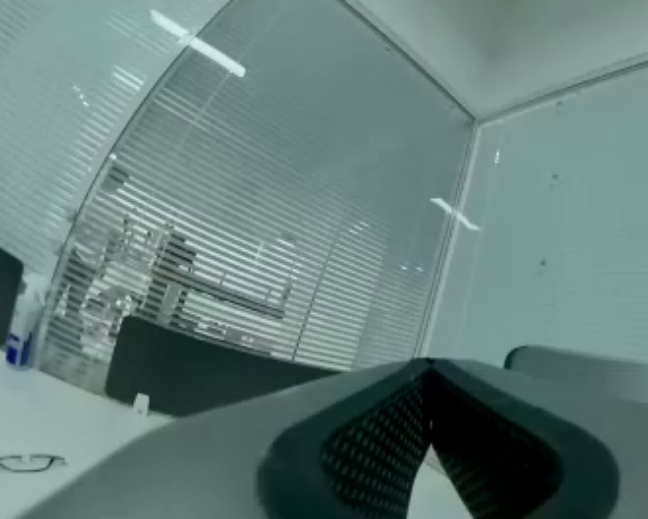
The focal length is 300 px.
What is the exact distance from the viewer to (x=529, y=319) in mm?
778

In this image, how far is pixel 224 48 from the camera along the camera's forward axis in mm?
838

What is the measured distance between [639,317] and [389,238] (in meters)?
0.860

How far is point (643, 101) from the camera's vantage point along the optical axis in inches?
20.49

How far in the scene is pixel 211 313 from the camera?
879mm

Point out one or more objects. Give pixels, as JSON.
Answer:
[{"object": "glasses", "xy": [30, 462]}]

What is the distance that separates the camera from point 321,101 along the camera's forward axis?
3.181 ft

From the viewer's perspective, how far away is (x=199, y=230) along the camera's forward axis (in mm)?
864

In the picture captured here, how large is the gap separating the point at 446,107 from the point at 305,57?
2.290 ft

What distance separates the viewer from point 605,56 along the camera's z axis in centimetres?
66.1

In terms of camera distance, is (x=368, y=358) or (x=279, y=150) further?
(x=368, y=358)

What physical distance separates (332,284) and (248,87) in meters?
0.689

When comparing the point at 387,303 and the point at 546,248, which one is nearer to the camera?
the point at 546,248

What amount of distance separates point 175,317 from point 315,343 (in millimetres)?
422

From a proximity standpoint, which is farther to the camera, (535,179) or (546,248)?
(535,179)

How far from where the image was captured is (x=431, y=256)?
1177mm

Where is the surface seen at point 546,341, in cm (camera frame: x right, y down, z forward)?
(63.4, 27.1, 70.5)

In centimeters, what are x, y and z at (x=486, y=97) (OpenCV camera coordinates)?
(80.9, -86.6, 124.7)
